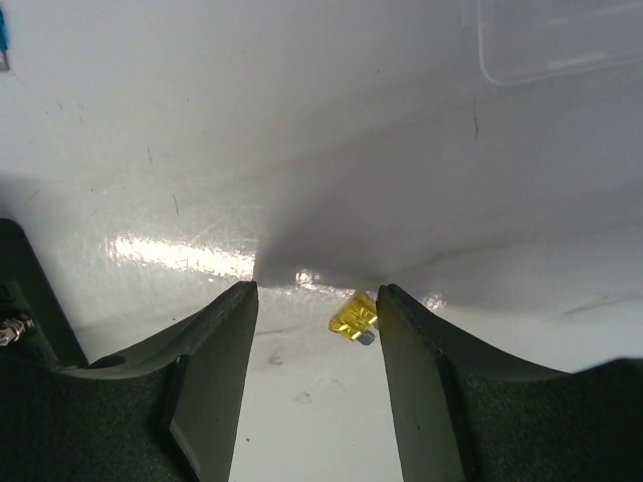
what sideways move puts the gripper in line with the tiny yellow fuse? No need to be exact.
Answer: Right: 2cm
From this vantage point, how far off is the tiny yellow fuse? No need to be exact.
Answer: About 16cm
